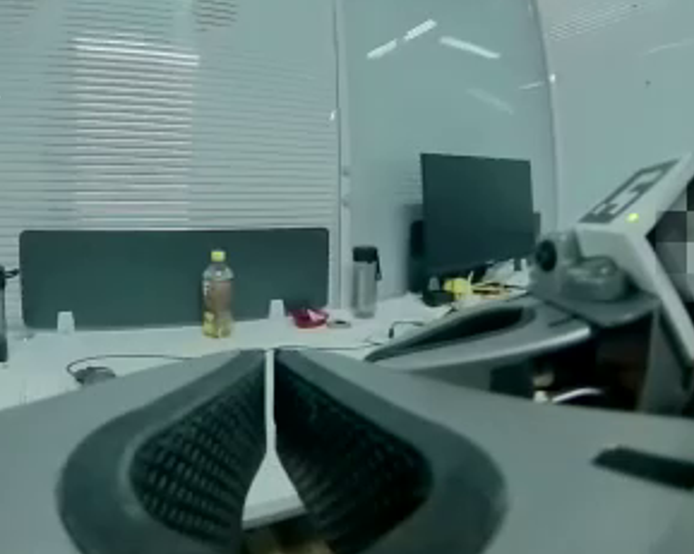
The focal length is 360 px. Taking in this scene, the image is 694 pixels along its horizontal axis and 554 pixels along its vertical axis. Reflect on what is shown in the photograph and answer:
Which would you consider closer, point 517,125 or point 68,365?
point 68,365

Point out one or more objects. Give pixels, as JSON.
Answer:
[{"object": "mouse", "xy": [94, 375]}]

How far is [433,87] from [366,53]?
12.40 inches

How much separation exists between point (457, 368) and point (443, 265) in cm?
101.0

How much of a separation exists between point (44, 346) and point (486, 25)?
6.405ft

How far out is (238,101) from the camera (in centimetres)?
86.8

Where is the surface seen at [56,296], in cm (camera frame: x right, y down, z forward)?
(-66.4, 8.7, 69.7)

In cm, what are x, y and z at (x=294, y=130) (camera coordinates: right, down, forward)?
(-14.3, -41.5, 96.9)

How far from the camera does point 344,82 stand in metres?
1.015

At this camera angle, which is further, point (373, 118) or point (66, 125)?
point (373, 118)

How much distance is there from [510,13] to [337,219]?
55.37 inches

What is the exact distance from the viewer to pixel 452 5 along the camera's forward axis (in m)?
1.225

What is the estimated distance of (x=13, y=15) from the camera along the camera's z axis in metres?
0.489

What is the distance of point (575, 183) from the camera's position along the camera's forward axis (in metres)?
1.668

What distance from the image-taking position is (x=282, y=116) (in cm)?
94.1

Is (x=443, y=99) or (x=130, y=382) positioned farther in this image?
(x=443, y=99)

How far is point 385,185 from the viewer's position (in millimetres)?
1170

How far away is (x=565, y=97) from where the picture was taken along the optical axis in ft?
5.228
